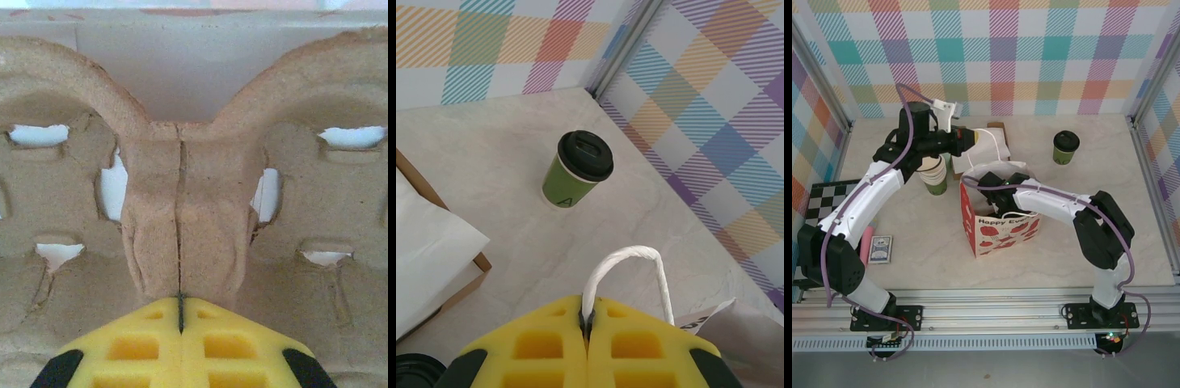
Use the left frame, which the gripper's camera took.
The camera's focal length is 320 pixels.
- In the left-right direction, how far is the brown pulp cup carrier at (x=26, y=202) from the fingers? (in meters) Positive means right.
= -0.061
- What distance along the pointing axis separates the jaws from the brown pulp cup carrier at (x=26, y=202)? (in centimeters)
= 4.4
